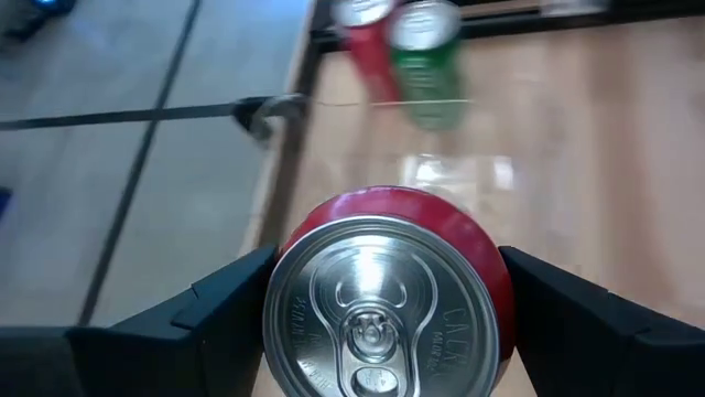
Q1. From this vantage point, how far off is point 256,70? Report lengths in centimeters.
A1. About 196.2 cm

Q2. From this vantage point, how far off is point 82,170? Report lengths in centimeters.
A2. About 206.4 cm

Q3. From this vantage point, how far off is point 674,312? Report lengths in centimeters.
A3. About 28.3 cm

Q4. From this vantage point, how far off is point 255,267? Report lengths in centimeters.
A4. About 8.6 cm

Q5. From this vantage point, how far off is point 440,96? Report lengths in centimeters.
A5. About 35.3 cm

Q6. From this vantage point, how far off is point 229,52? Report lengths in centimeters.
A6. About 208.6 cm

